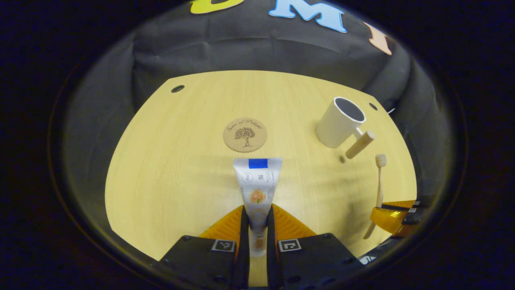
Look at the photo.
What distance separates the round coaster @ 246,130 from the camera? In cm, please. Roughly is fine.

29 cm

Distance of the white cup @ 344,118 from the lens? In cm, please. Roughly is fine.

19 cm

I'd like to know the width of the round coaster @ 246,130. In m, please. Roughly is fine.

0.10 m

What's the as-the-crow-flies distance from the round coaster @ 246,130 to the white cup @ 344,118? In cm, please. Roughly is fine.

21 cm

